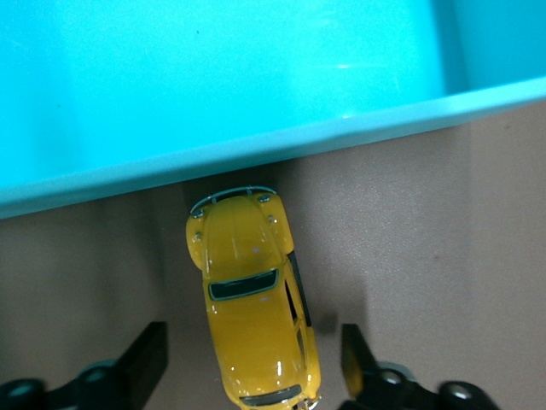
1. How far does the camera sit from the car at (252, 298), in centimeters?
13.3 cm
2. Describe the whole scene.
A bright blue container fills the top of the view, with its rim running across the picture. Below it, a yellow toy car with dark windows rests on a plain grayish-beige surface. Two black gripper fingers reach in from the bottom, one on each side of the car.
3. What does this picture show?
A yellow toy car sits on a grayish surface between two black gripper fingers, next to a bright blue container.
